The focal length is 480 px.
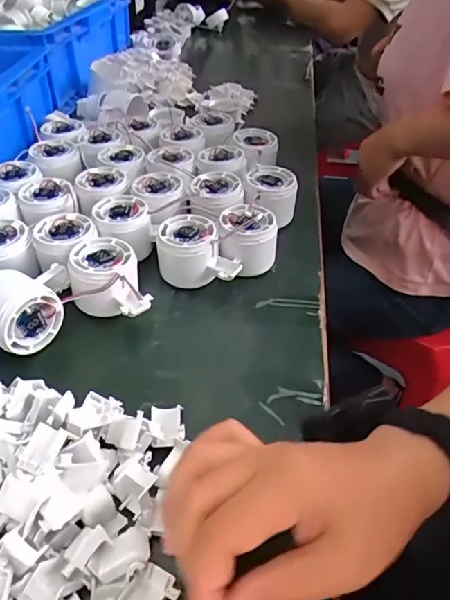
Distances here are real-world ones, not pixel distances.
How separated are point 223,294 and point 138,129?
0.945 ft

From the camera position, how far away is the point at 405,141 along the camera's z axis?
1.996 feet

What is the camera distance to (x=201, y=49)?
118.8cm

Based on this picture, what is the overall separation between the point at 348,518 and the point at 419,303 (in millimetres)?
615

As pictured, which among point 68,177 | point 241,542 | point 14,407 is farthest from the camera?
point 68,177

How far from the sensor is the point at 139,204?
483mm

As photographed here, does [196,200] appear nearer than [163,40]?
Yes

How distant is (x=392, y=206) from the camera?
770mm

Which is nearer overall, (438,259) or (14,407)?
(14,407)

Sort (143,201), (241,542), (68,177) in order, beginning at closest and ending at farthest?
1. (241,542)
2. (143,201)
3. (68,177)

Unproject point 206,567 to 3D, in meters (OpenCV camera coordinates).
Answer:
(-0.008, 0.118, 0.214)

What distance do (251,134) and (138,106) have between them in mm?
202

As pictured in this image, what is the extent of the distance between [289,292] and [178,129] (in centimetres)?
28.6

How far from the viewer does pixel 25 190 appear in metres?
0.502

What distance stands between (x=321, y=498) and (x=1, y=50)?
683 millimetres

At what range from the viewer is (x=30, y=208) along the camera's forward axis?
0.488 meters

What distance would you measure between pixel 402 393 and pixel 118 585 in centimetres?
77.3

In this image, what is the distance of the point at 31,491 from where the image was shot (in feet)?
0.907

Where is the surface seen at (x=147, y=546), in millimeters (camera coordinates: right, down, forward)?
(-44, 140, 275)

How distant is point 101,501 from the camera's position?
28.7cm

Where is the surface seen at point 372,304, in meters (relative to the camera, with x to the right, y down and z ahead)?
(0.240, 0.007, 0.783)

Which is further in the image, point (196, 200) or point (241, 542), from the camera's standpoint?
point (196, 200)

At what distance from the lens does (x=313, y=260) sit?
50.4 centimetres
